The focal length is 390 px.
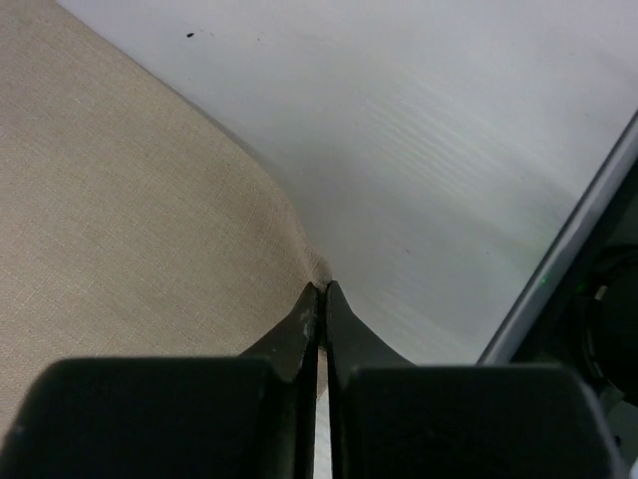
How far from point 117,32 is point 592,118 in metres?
0.206

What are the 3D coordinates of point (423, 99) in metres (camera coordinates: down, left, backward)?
(-0.061, -0.042, -0.166)

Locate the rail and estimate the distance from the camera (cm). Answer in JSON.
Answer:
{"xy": [568, 249], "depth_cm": 17.6}

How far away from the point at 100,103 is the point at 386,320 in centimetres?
14.4

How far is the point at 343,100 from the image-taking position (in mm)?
162

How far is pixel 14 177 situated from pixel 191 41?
85mm

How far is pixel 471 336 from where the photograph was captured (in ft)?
0.564

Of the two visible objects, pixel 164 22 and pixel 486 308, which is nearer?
pixel 164 22

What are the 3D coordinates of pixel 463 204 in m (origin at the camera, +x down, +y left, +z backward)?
(-0.016, -0.060, -0.170)

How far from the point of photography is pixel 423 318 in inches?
6.64

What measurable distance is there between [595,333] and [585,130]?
3.58 inches

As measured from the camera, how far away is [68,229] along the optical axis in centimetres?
14.9

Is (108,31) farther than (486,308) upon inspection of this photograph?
No

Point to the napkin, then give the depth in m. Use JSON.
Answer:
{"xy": [130, 200], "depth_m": 0.151}

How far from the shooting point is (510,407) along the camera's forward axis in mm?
32

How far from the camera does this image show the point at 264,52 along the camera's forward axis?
0.513 feet

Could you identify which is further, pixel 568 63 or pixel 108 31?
pixel 568 63

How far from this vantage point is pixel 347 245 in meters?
0.164

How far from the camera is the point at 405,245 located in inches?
6.57
